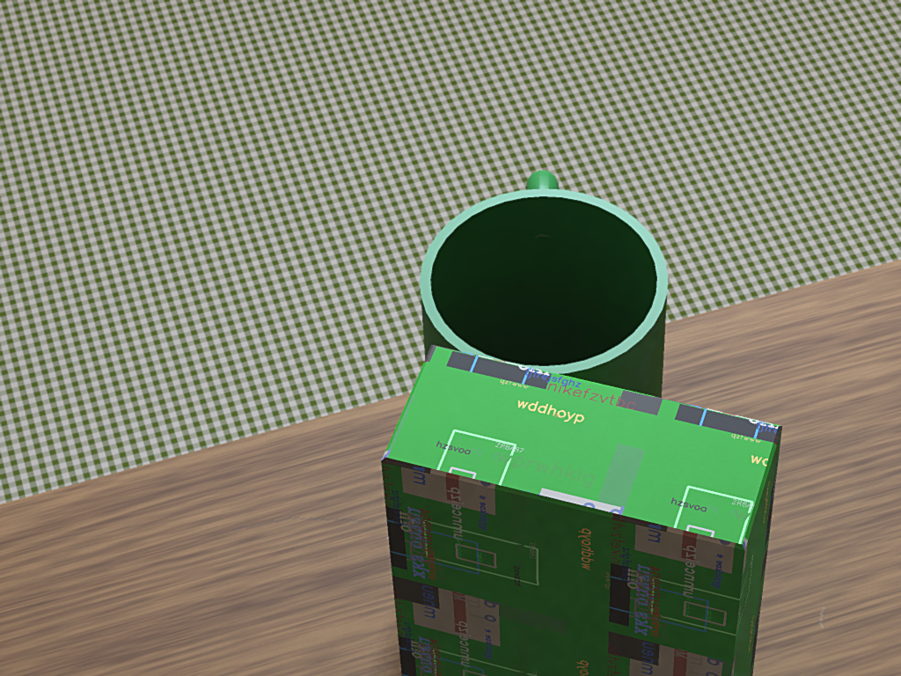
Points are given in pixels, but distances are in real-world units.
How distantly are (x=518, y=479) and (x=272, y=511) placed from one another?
0.221m

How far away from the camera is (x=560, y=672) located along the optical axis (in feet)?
1.880

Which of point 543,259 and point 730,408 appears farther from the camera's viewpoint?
point 730,408

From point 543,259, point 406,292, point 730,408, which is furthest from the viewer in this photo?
point 406,292

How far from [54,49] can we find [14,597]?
3.964 ft

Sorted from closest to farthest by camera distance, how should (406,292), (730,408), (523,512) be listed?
1. (523,512)
2. (730,408)
3. (406,292)

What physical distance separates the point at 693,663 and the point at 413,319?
44.39 inches

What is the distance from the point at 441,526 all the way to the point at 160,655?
0.609 ft

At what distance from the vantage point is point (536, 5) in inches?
74.04

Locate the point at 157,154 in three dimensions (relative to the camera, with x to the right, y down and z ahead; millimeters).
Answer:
(-224, -140, 1787)

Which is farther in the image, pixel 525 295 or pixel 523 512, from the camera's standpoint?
pixel 525 295

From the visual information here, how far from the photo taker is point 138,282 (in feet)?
5.587

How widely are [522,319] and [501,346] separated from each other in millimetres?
12

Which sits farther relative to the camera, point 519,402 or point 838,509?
point 838,509

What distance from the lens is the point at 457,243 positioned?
0.669 meters

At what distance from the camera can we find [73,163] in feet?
5.854

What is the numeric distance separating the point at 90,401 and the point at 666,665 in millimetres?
1120

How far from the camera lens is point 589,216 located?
2.207 feet

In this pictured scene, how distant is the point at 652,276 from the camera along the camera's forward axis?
0.659 metres

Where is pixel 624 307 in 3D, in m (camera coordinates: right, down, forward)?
(0.051, -0.009, 0.691)

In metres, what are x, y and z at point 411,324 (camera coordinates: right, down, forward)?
(-0.028, -0.010, 1.668)

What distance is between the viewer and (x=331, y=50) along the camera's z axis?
1.855 m

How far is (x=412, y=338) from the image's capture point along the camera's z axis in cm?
166.0
